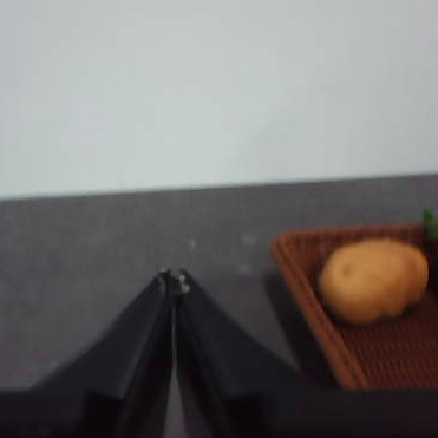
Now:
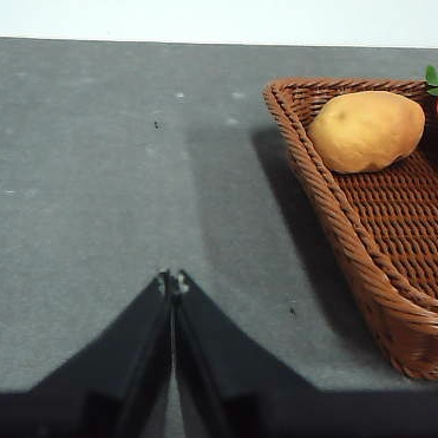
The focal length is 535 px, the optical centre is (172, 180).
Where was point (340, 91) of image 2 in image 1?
[343, 241]
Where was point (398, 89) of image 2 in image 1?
[398, 235]
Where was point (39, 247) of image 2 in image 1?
hidden
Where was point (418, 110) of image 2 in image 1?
[419, 257]
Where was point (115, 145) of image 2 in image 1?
hidden
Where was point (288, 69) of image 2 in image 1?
[294, 207]
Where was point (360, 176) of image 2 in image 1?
[374, 325]
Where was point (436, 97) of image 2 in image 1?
[435, 242]
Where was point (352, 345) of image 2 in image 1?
out of view
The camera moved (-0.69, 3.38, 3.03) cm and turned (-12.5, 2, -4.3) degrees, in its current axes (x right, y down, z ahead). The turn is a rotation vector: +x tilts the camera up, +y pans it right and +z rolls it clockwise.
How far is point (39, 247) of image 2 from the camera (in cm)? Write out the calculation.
Same point in image 1: hidden, so can't triangulate
Depth by eye ≈ 34.6 cm
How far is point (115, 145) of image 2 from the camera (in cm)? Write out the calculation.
Same point in image 1: hidden, so can't triangulate
Depth by eye ≈ 47.3 cm
